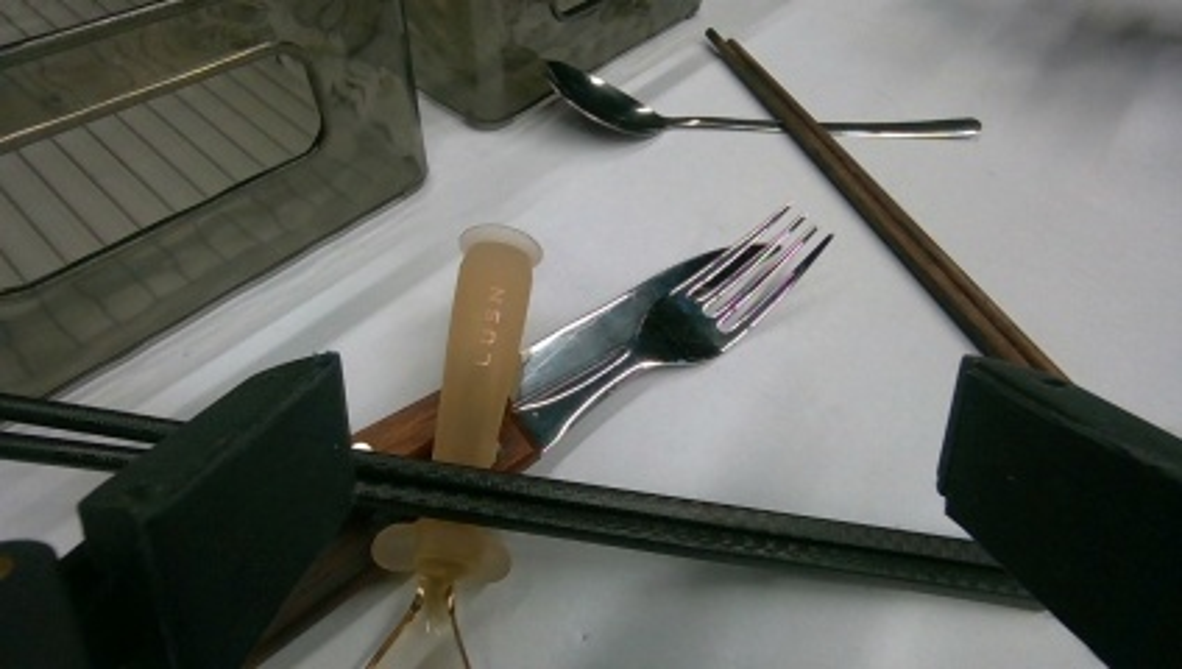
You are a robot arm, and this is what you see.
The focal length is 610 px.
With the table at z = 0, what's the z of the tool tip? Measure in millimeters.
46 millimeters
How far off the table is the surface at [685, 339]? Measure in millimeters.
0 millimeters
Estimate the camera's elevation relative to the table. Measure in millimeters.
140 millimeters
